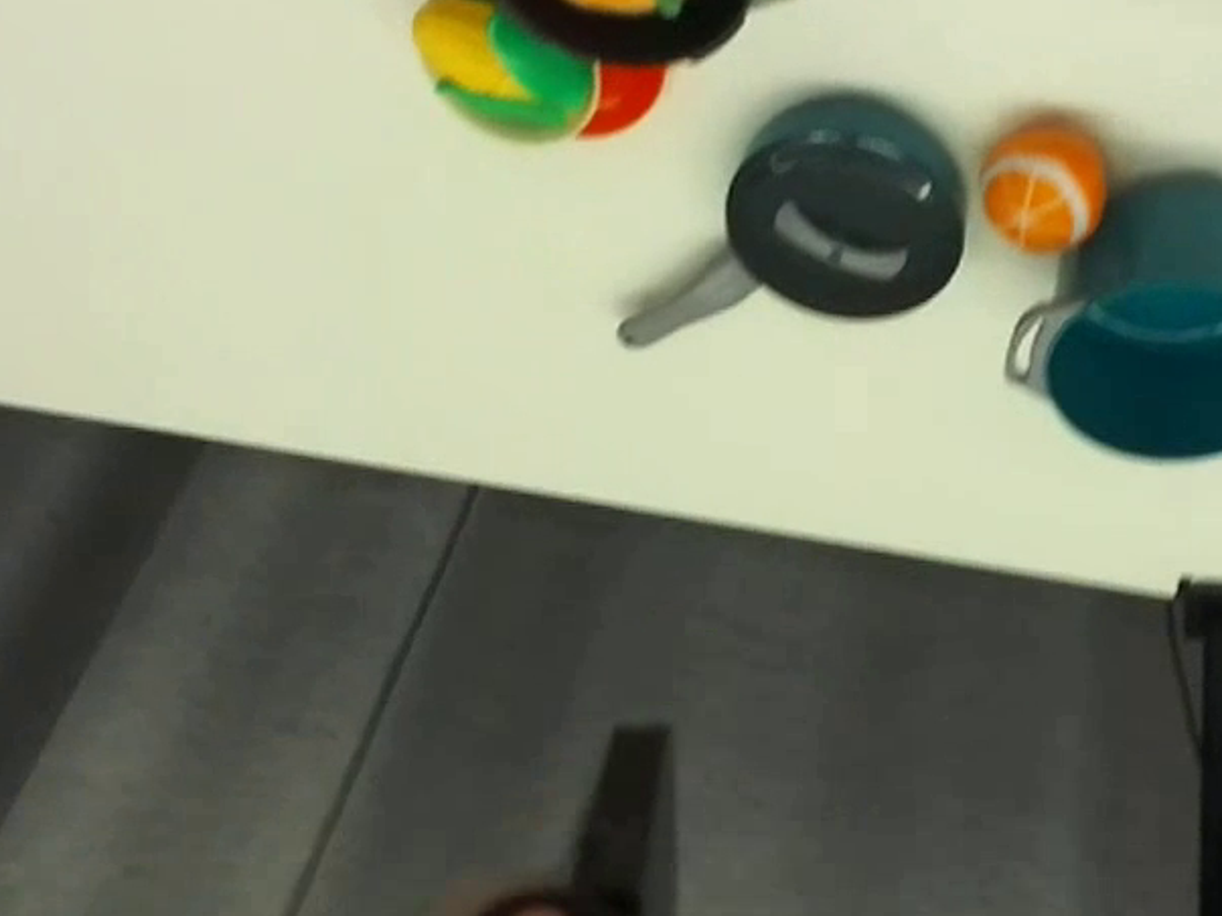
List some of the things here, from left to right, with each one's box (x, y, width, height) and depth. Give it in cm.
red toy tomato: [580, 63, 85, 75]; 66.8 cm
teal toy pot: [618, 93, 349, 256]; 69.2 cm
toy orange half: [979, 124, 130, 129]; 65.8 cm

